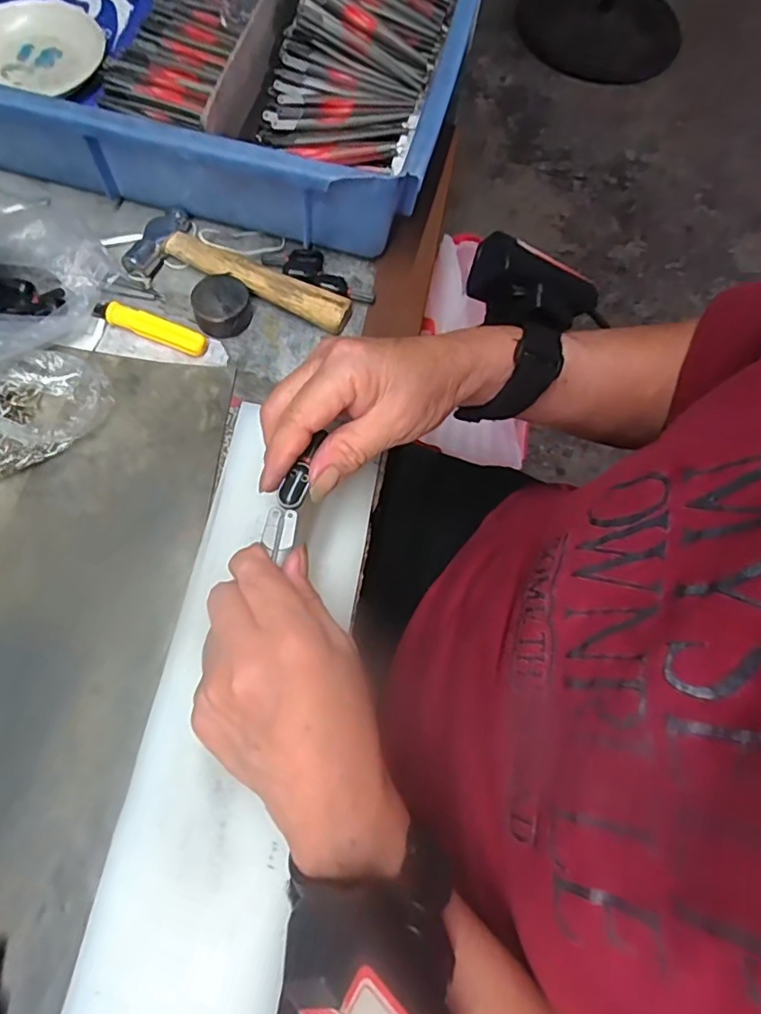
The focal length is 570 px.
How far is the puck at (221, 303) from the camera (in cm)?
39.3
